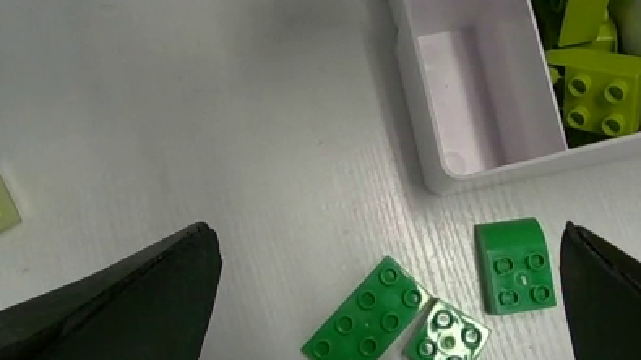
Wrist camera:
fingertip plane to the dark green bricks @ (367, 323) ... 2.3 inches
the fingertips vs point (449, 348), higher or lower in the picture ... higher
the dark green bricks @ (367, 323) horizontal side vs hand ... left
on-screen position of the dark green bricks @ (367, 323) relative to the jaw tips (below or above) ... below
